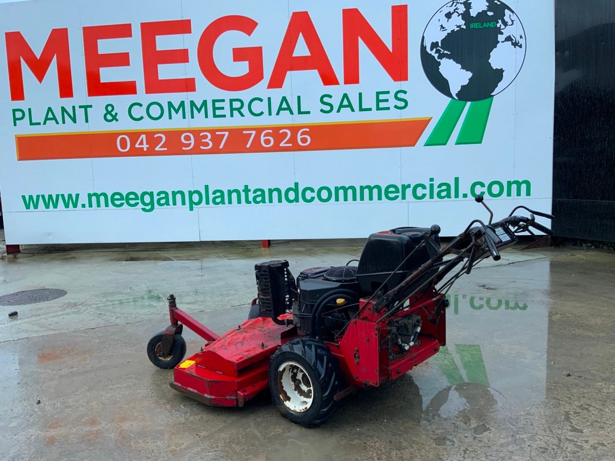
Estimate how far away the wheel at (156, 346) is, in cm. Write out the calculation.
Edge pixels: (146, 350), (186, 350)
Physical size ≈ 24.1 cm
Size in pixels = 186 - 146 = 40 px
Focal length ≈ 510 px
Distance from the camera = focal length * physical size / size in pixels = 510 * 24.1 / 40 = 307.3 cm
